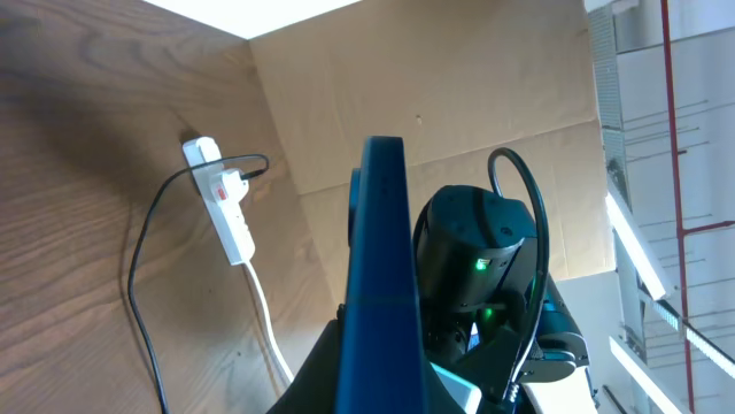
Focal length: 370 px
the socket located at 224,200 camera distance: 55 centimeters
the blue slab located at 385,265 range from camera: 8 centimeters
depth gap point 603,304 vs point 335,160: 253 centimeters
